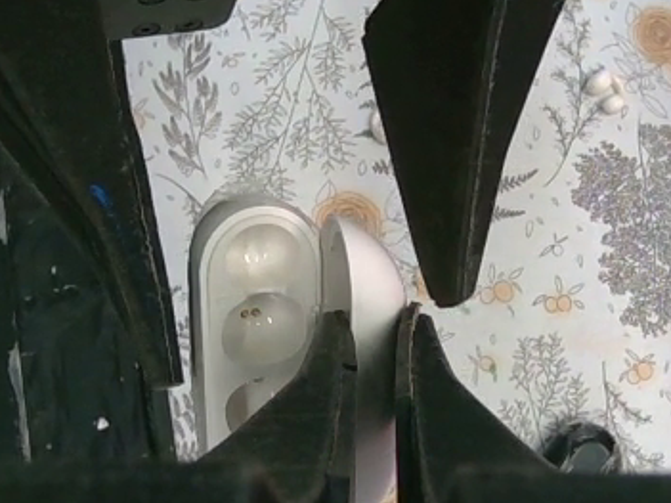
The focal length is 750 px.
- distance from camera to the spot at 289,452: 8 cm
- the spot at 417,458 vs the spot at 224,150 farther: the spot at 224,150
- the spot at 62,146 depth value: 12 cm
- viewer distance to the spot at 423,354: 12 cm
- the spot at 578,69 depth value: 46 cm
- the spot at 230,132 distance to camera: 45 cm
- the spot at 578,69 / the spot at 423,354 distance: 39 cm
